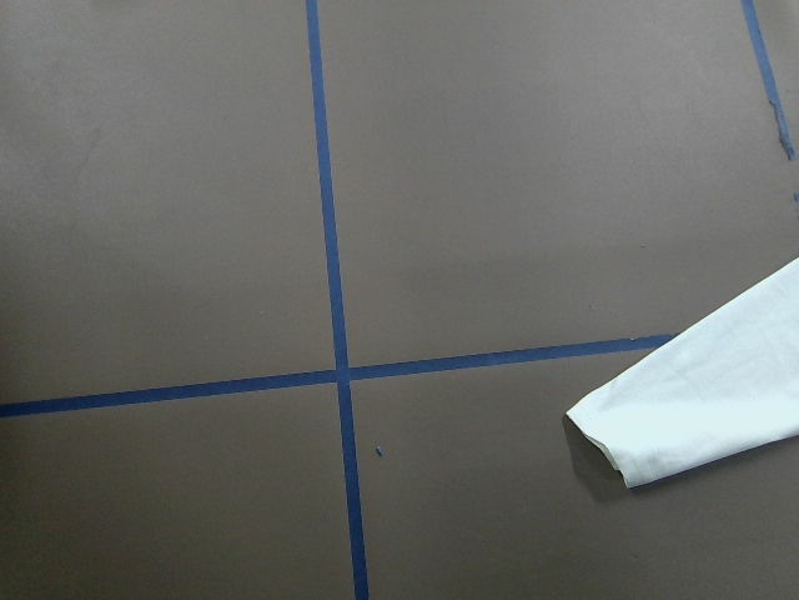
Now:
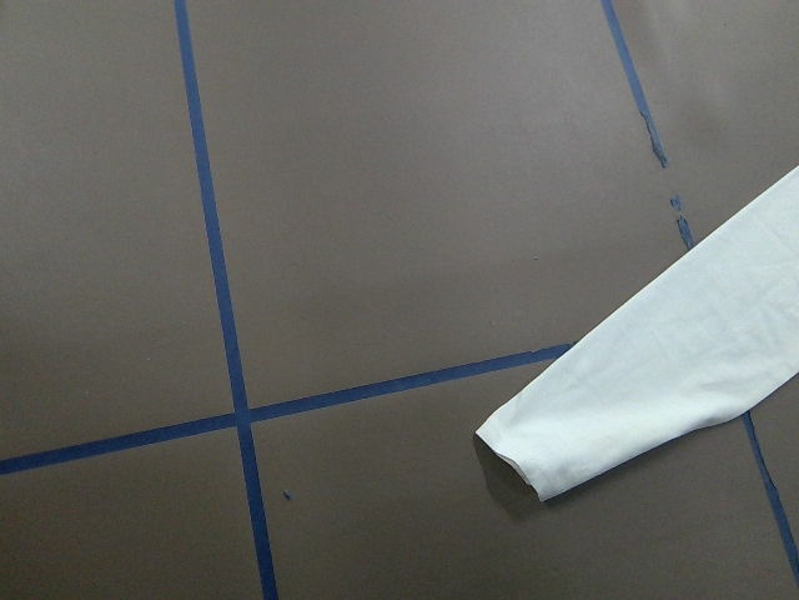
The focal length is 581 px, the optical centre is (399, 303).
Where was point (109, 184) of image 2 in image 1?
[235, 146]
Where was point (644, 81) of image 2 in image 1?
[776, 68]
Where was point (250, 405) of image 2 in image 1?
[350, 364]
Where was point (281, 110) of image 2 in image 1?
[398, 83]
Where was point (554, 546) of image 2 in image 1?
[637, 534]
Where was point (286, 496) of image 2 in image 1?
[378, 453]
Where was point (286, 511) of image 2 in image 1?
[377, 467]
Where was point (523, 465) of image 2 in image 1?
[613, 450]
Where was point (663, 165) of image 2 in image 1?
[789, 158]
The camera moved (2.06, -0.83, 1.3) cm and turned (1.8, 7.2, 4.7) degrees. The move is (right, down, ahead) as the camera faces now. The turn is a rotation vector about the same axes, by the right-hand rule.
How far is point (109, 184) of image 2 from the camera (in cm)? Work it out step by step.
Same point in image 1: (235, 146)
Lens distortion: small
Without the rotation = (235, 146) rotated by (-1.8, -7.2, -4.7) degrees = (142, 176)
Disparity in x = 142 - 109 = 33 px
Pixels from centre = 142 - 399 = -257 px
Depth = (focal length * move right - pixels from centre * move ahead) / disparity = (581 * 2.06 - (-257) * 1.3) / 33 = (1196.86 - (-334.1)) / 33 = 1530.96 / 33 = 46.4 cm
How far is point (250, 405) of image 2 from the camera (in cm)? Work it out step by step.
Same point in image 1: (350, 364)
Lens distortion: small
Without the rotation = (350, 364) rotated by (-1.8, -7.2, -4.7) degrees = (281, 391)
Disparity in x = 281 - 250 = 31 px
Pixels from centre = 281 - 399 = -118 px
Depth = (focal length * move right - pixels from centre * move ahead) / disparity = (581 * 2.06 - (-118) * 1.3) / 31 = (1196.86 - (-153.4)) / 31 = 1350.26 / 31 = 43.6 cm
